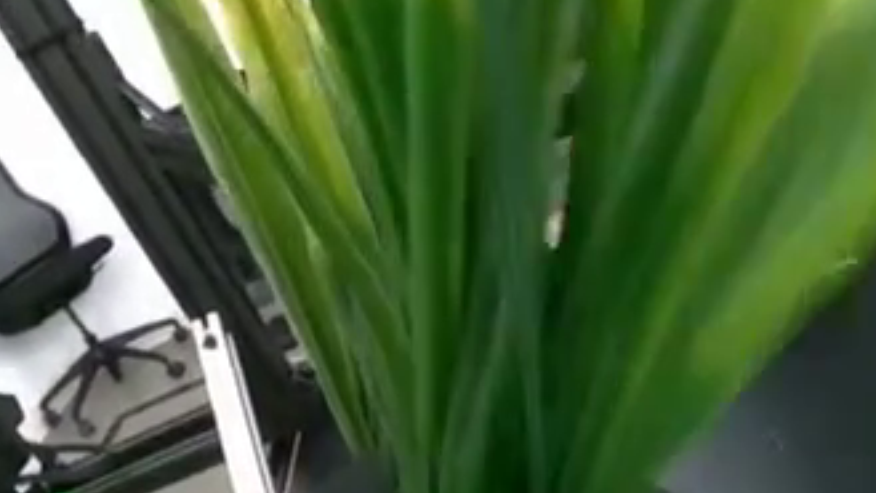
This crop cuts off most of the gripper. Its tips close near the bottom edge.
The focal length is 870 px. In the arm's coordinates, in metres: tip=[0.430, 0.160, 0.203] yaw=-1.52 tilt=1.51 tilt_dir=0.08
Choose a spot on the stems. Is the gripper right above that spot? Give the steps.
Stems: pixel (464, 366)
Where the gripper would land: (501, 487)
Error right in the picture ≈ 0.006 m (measured parallel to the ground, though from here the point appears left of the landing spot)
Error up in the picture ≈ -0.017 m (measured parallel to the ground, though from here the point appears above the landing spot)
Picture right, in the arm's axes = (cos(yaw), sin(yaw)) = (cos(-1.52), sin(-1.52)) = (0.051, -0.999)
Picture up, in the arm's axes = (-sin(yaw), cos(yaw)) = (0.999, 0.051)
Move = error right * picture right + error up * picture up = 0.006 * (0.051, -0.999) + (-0.017) * (0.999, 0.051) = (-0.017, -0.007) m
Goal = tip + move = (0.430, 0.160) + (-0.017, -0.007) = (0.413, 0.153) m
Length of the move = sqrt((-0.017)^2 + (-0.007)^2) = 0.018 m
Lined up (within 0.02 m)? 0.018 < 0.02, so yes
